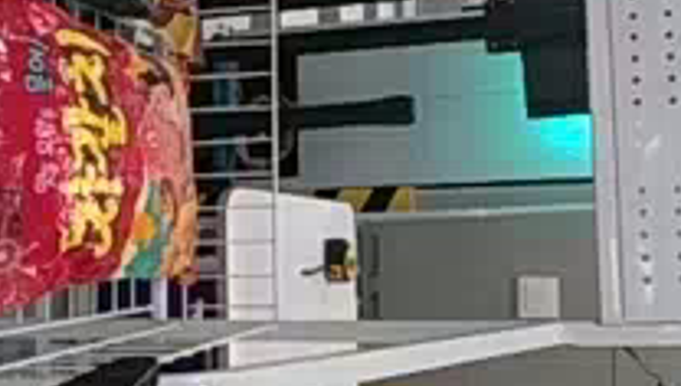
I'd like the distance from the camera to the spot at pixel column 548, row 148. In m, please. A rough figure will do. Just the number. 1.8
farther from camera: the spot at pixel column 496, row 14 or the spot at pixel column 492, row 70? spot at pixel column 492, row 70
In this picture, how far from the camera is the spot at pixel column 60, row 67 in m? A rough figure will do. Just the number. 0.4
